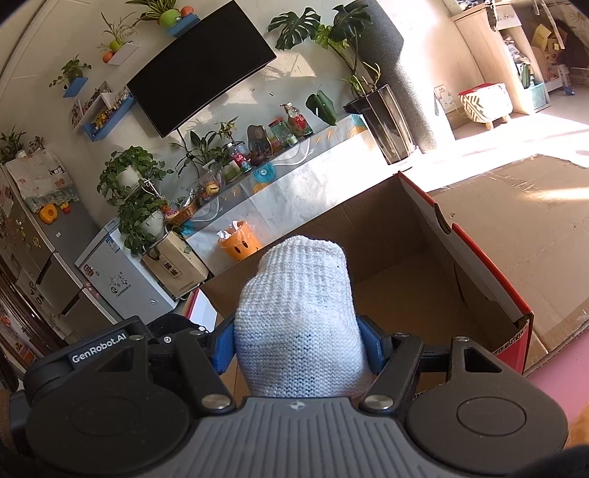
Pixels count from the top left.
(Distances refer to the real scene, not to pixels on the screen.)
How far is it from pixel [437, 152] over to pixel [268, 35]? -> I'd say 120.5 centimeters.
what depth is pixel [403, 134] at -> The depth is 131.2 centimeters.
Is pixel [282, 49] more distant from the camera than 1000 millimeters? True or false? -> true
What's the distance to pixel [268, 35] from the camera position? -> Roughly 132.5 centimeters from the viewpoint.
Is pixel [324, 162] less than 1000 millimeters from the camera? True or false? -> false
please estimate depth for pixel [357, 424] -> It's 4.7 centimeters away.
